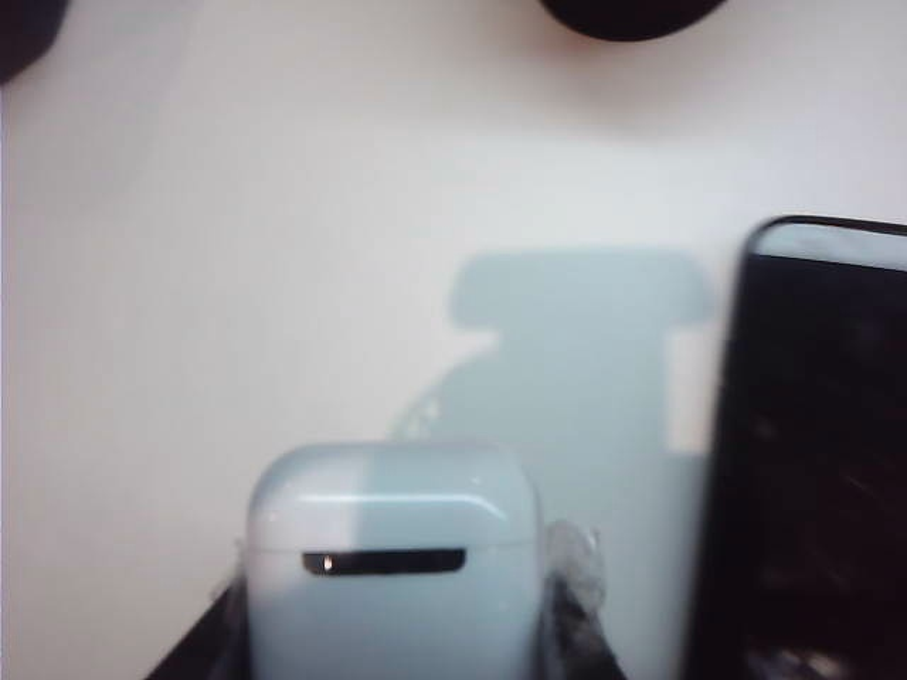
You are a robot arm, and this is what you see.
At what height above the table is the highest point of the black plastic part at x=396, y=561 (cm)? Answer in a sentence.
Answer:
Measured up from the table, the highest point of the black plastic part at x=396, y=561 is at 13.4 centimetres.
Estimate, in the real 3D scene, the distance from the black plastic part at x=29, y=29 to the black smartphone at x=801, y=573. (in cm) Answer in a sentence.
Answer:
The black smartphone at x=801, y=573 lies at a distance from the black plastic part at x=29, y=29 of about 39.3 centimetres.
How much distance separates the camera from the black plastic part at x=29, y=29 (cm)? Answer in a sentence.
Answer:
The black plastic part at x=29, y=29 lies at roughly 31.0 centimetres from the camera.
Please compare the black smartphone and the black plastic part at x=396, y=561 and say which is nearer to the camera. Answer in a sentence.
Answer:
In the comparison between the black smartphone and the black plastic part at x=396, y=561, the closer to the camera is the black plastic part.
